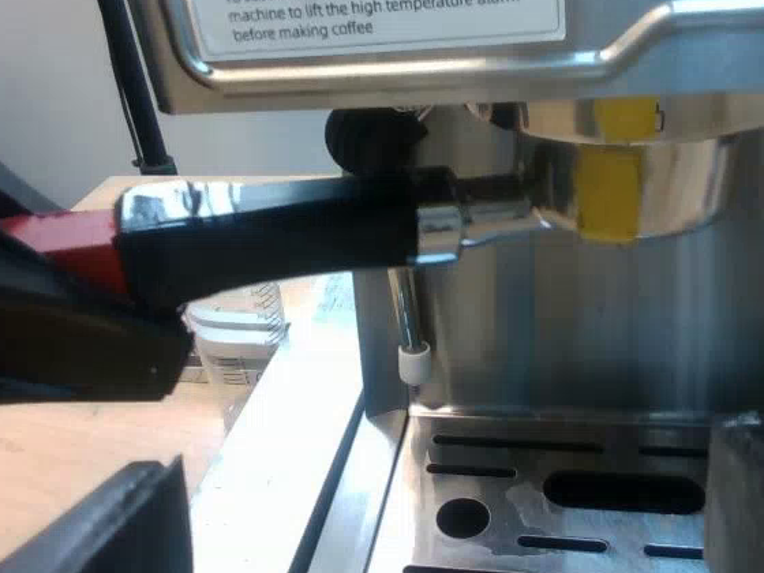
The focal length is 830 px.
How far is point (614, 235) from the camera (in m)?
0.215
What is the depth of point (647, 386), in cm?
32.4
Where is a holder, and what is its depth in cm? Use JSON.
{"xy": [640, 175], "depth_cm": 20.3}
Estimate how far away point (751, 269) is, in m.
0.291
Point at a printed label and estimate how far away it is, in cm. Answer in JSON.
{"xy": [379, 3], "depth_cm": 15.2}
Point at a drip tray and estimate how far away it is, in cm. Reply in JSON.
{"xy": [555, 516], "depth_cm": 29.3}
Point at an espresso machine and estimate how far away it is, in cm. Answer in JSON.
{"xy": [434, 78], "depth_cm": 15.8}
